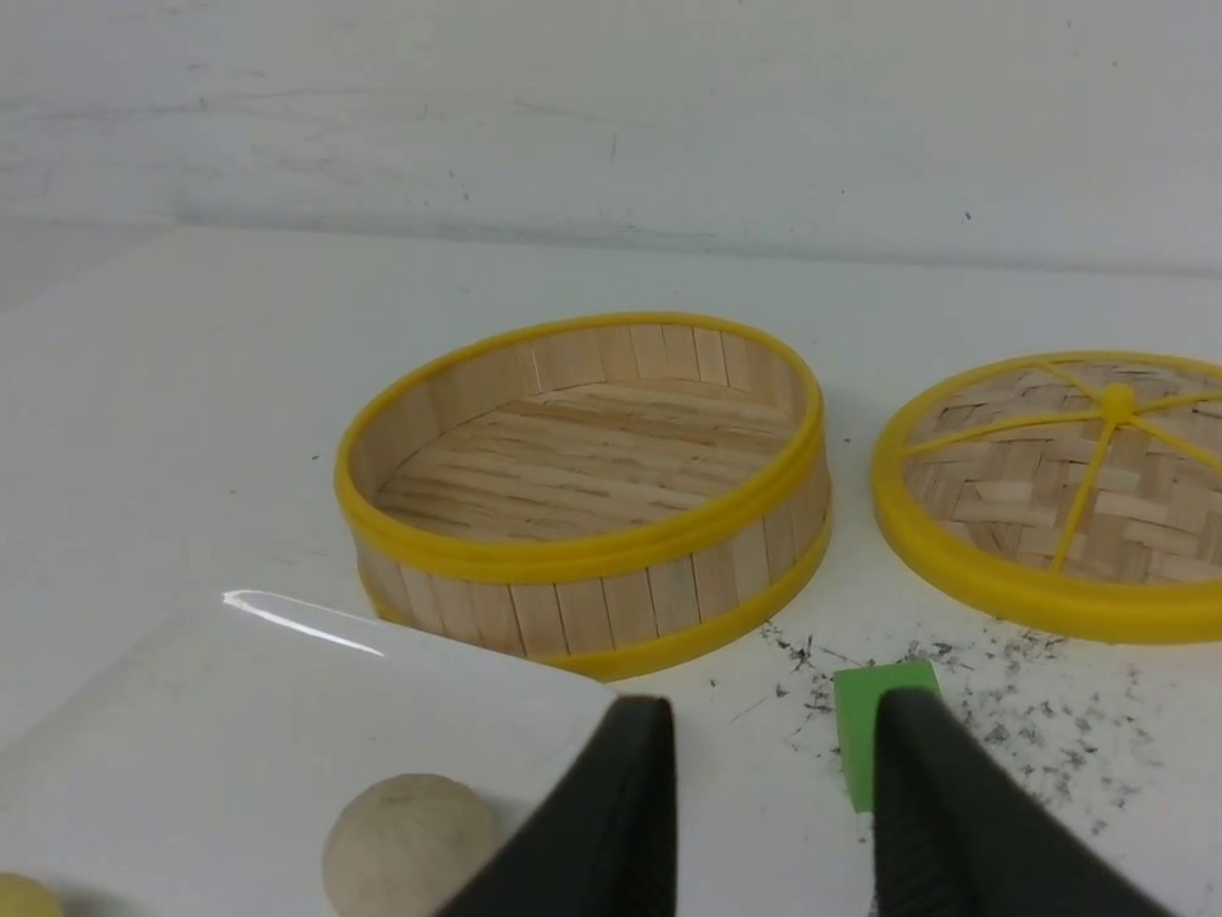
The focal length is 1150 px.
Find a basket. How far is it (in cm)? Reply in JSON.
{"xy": [582, 473], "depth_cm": 55.5}
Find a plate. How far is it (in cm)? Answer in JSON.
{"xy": [164, 800], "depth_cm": 42.7}
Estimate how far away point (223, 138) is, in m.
1.012
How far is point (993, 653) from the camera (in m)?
0.453
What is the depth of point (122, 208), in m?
1.111
